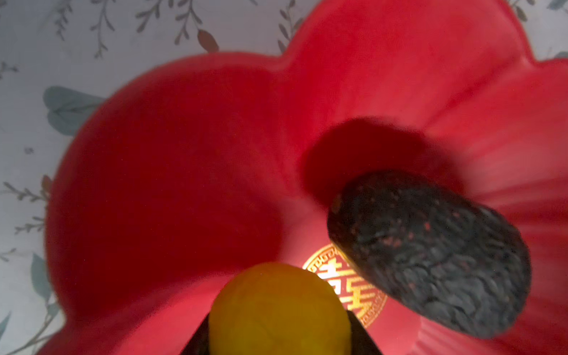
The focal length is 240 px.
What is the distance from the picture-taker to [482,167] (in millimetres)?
120

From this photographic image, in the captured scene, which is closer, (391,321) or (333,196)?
(333,196)

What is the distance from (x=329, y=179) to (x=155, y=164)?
0.259 ft

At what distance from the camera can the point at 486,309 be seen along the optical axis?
0.090 meters

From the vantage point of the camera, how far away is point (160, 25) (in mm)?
101

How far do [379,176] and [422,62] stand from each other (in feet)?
0.132

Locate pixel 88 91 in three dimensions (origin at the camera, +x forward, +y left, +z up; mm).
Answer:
(98, 80, 33)

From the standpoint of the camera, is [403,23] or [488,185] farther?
[488,185]

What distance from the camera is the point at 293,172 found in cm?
11.4

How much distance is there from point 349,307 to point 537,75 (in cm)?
12.8

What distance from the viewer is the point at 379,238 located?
88 millimetres

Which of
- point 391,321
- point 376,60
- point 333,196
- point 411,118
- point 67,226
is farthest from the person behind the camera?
point 391,321

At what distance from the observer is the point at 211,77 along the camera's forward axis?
2.53 inches

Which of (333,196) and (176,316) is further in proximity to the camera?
(333,196)

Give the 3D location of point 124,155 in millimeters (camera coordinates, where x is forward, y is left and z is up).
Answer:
(66, 44, 6)

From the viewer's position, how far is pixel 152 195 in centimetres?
8.0

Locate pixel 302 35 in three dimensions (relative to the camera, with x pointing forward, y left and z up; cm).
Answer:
(6.9, -0.5, 3.7)

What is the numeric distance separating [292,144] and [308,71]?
1.20 inches

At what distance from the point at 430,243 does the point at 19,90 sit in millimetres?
163

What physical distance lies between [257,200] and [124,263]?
0.056 meters

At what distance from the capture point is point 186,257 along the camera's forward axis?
10.1cm

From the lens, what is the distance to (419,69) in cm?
9.0

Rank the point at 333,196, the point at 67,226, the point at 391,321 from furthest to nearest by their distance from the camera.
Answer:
the point at 391,321
the point at 333,196
the point at 67,226
